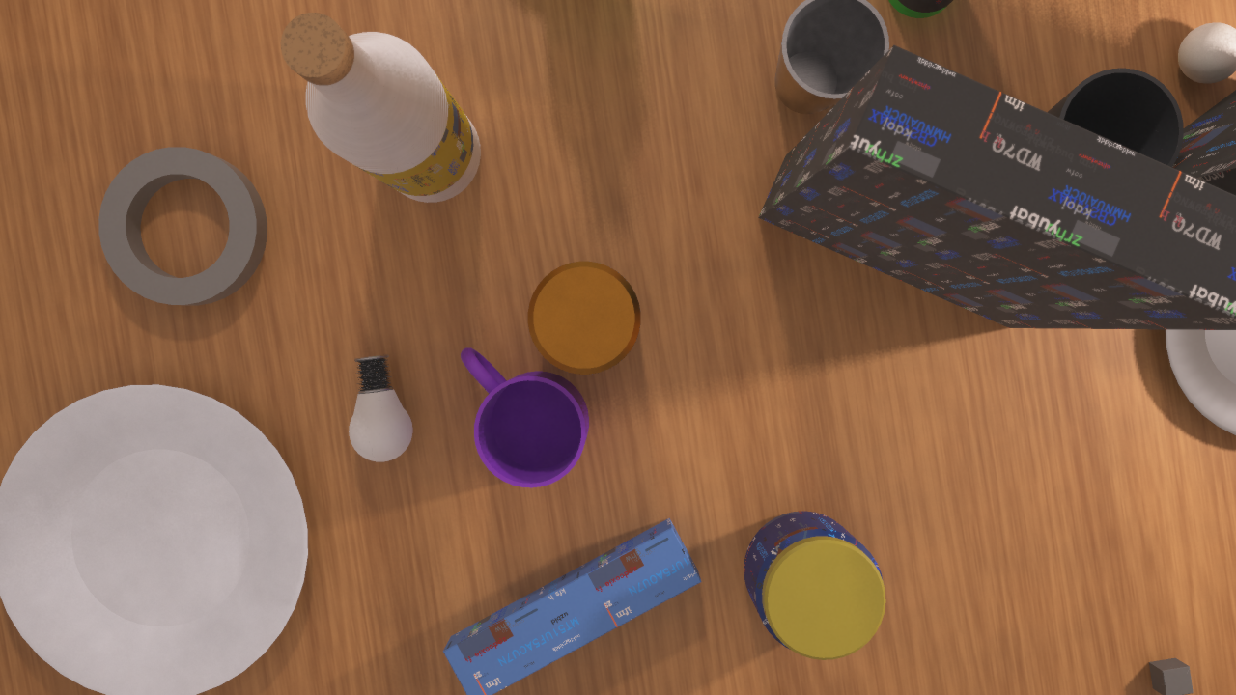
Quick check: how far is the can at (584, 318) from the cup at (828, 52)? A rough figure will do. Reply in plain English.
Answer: The direct distance between the can at (584, 318) and the cup at (828, 52) works out to 281 mm.
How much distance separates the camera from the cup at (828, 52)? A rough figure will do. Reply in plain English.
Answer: The camera is separated from the cup at (828, 52) by 773 mm.
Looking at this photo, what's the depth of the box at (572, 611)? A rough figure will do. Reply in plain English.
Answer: The range from the camera to the box at (572, 611) is 756 mm.
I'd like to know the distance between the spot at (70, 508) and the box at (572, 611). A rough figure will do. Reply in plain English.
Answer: As the crow flies, the spot at (70, 508) to the box at (572, 611) is 387 mm.
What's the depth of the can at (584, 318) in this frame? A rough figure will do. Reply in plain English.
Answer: Along the camera's viewing axis, the can at (584, 318) is 680 mm out.
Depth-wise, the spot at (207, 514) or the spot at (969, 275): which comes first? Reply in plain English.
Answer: Looking at the spot at (207, 514) and the spot at (969, 275), the camera sits closer to the spot at (969, 275).
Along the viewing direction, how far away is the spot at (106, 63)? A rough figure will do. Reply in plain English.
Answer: Measured from the camera, the spot at (106, 63) is 786 mm away.
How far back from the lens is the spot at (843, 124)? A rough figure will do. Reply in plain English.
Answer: The spot at (843, 124) is at a depth of 531 mm.
